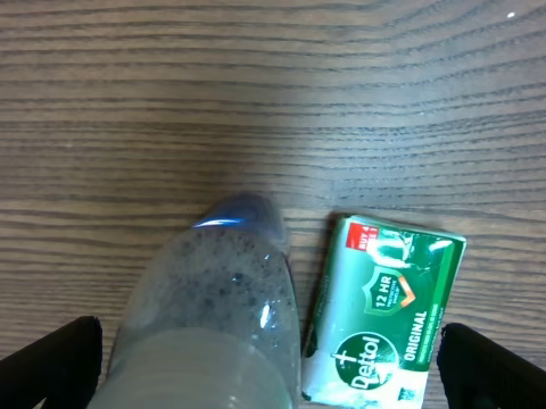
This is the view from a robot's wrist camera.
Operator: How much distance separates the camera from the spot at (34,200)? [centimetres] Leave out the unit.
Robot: 18.9
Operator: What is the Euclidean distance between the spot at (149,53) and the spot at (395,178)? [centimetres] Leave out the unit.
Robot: 13.4
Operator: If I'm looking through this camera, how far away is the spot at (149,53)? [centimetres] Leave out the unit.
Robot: 17.9
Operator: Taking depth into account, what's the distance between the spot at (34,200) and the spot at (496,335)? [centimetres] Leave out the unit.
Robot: 24.7
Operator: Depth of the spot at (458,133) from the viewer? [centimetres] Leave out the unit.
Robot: 17.8
